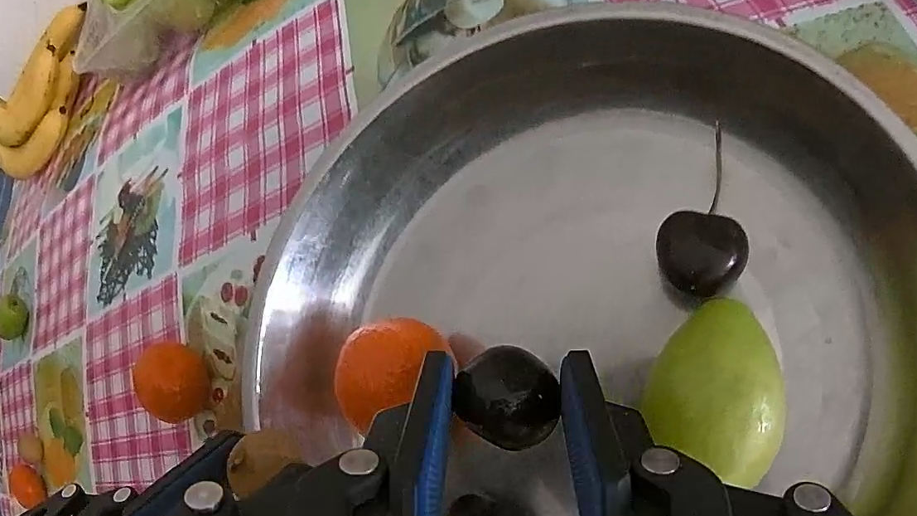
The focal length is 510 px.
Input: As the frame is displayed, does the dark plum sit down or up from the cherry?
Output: down
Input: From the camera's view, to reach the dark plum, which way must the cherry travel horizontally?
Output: left
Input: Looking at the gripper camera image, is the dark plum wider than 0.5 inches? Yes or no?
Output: yes
